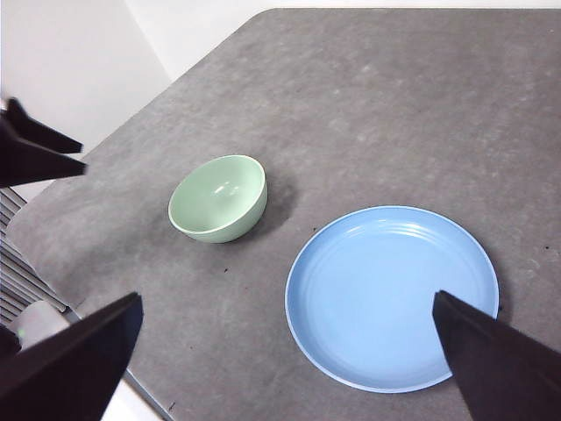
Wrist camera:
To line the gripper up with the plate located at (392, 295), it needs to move 105 millimeters right.
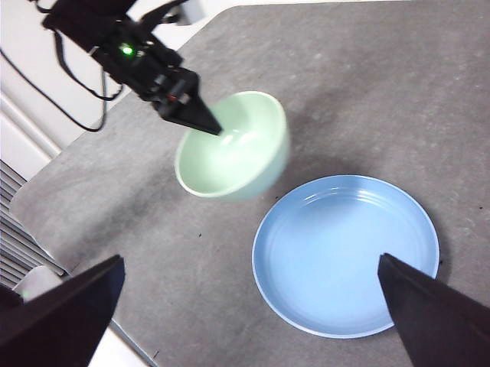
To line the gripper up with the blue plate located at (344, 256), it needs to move 106 millimeters right.
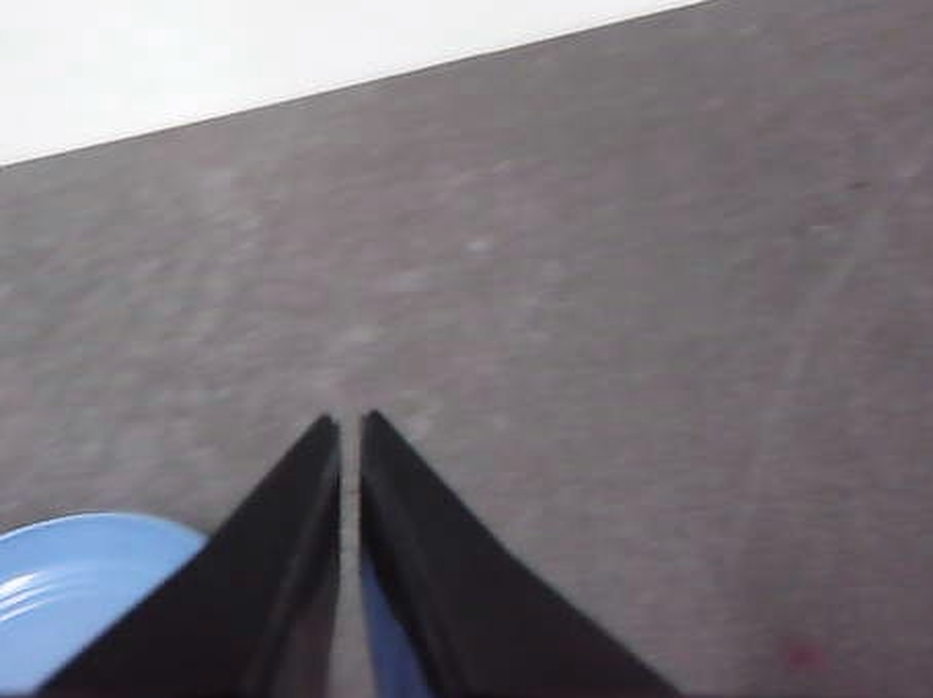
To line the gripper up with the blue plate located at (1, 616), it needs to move 138 millimeters left.
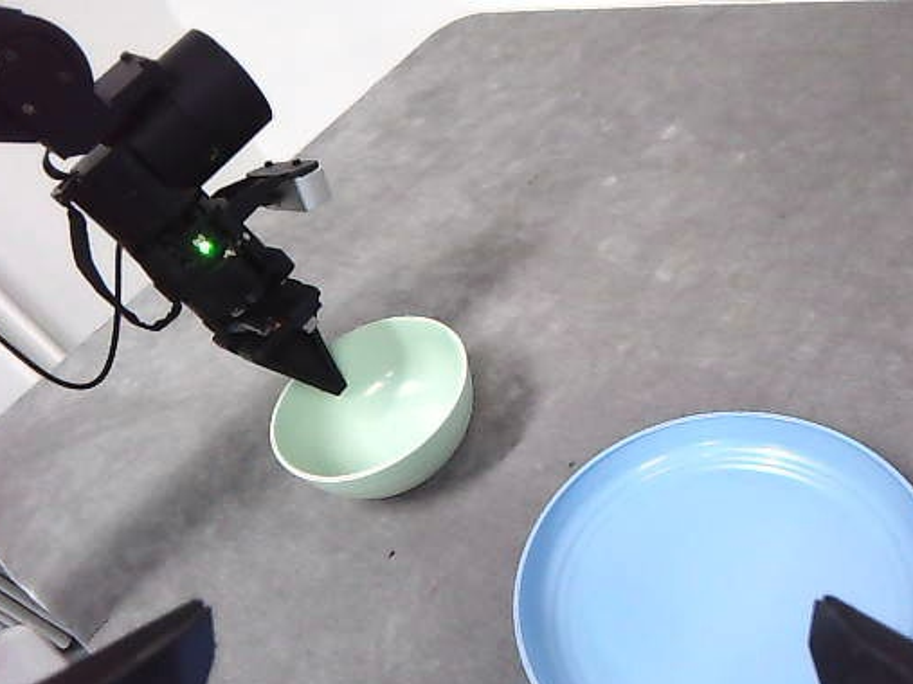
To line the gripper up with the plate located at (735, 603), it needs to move 108 millimeters right.
